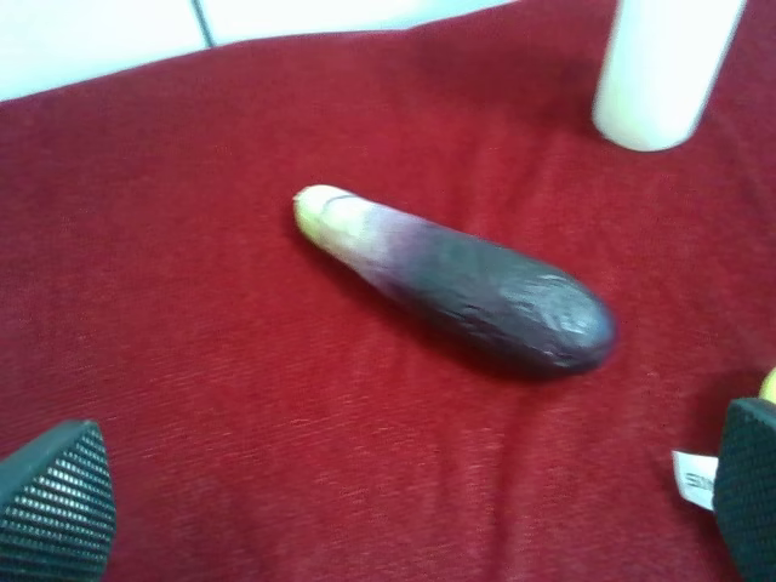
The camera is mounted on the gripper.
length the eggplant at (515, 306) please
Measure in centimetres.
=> That's around 14.9 centimetres.
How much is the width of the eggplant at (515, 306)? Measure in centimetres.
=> About 3.9 centimetres, judging by the image.
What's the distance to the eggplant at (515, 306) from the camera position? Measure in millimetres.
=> Roughly 282 millimetres.
